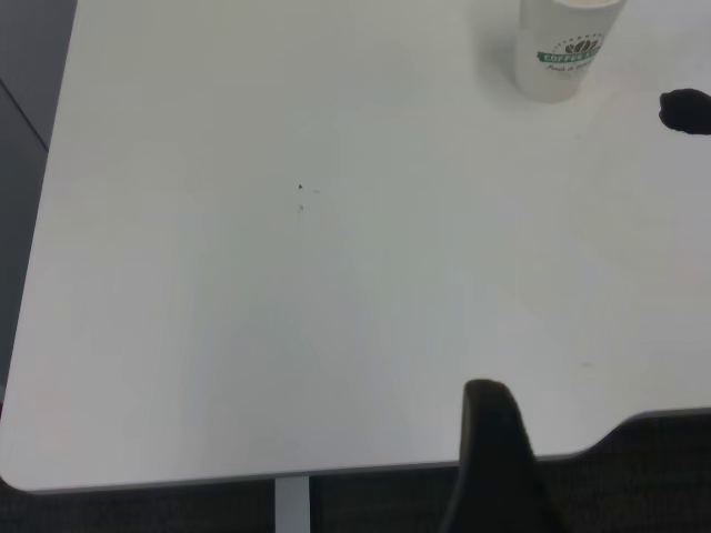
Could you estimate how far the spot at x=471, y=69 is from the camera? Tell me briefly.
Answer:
Approximately 627 mm.
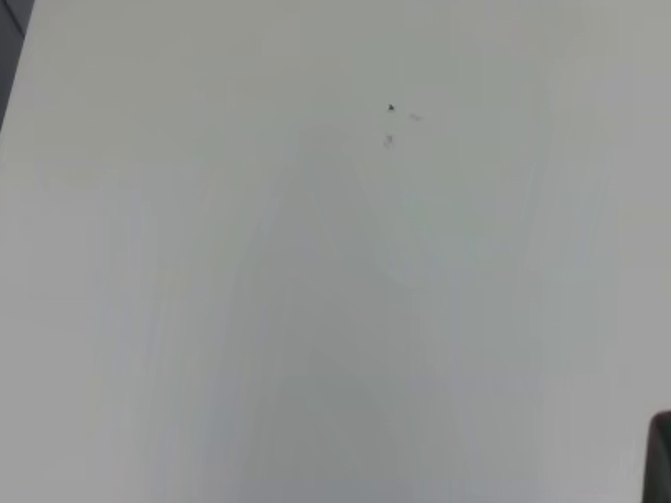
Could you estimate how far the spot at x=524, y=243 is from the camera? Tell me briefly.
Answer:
Approximately 533 mm.
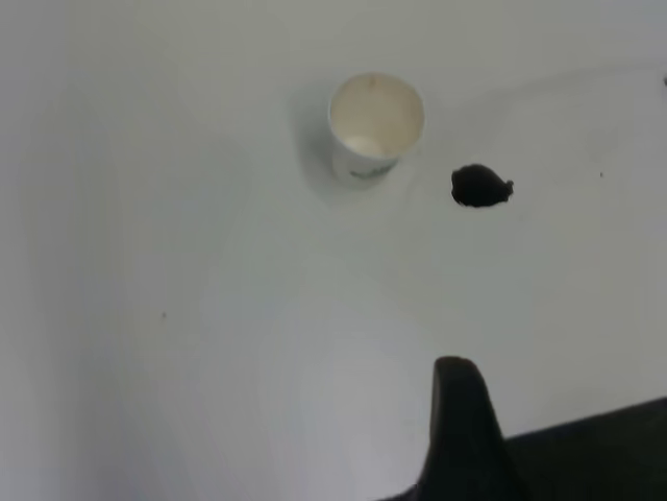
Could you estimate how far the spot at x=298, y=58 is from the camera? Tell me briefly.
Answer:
Approximately 704 mm.
